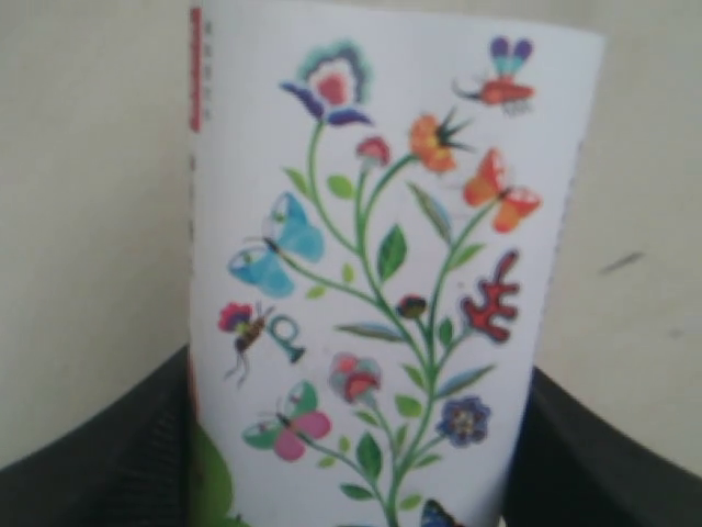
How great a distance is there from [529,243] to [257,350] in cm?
4.2

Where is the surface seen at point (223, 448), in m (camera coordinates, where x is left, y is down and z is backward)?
(0.020, 0.033, -0.085)

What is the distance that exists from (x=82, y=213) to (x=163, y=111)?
4.9cm

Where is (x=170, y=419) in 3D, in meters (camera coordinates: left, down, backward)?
(0.029, 0.029, -0.088)

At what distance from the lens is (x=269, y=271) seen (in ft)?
0.247

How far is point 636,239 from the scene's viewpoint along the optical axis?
174mm

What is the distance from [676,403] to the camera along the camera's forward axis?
0.188 metres

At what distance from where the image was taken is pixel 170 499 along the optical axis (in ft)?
0.296

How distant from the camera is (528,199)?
72mm

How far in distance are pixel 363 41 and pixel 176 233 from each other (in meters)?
0.144

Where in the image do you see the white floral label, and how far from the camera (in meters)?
(384,276), 0.073 meters

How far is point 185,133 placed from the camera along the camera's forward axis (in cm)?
18.2

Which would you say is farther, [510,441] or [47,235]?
[47,235]

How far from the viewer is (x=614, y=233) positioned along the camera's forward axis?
17.5 centimetres

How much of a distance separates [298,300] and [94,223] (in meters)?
0.146

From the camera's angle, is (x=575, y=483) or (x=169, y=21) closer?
(x=575, y=483)

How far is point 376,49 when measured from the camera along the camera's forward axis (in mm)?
65
